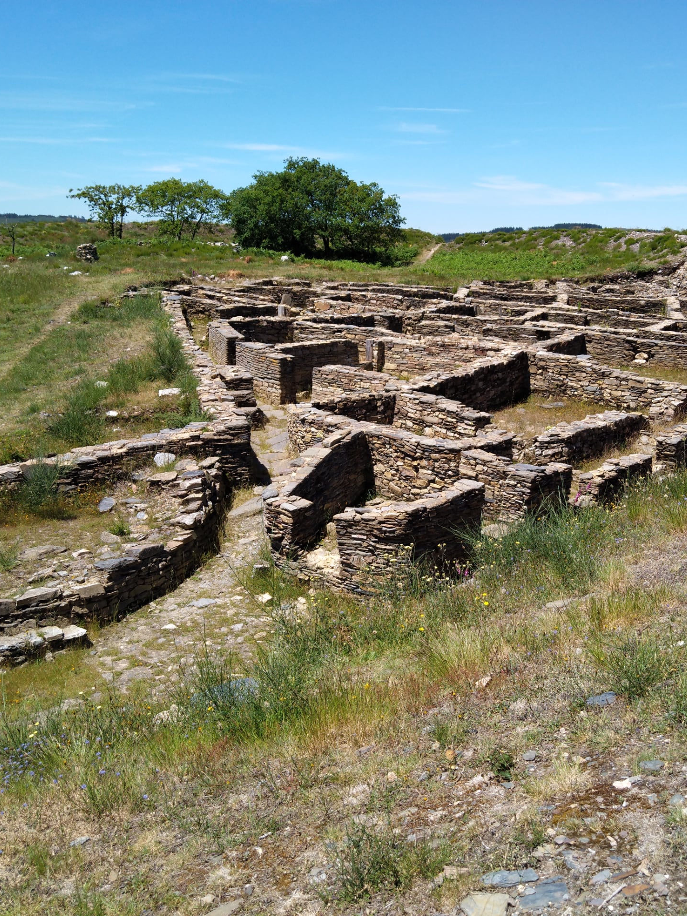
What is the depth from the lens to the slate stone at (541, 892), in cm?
302.7
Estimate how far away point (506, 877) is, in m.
3.189
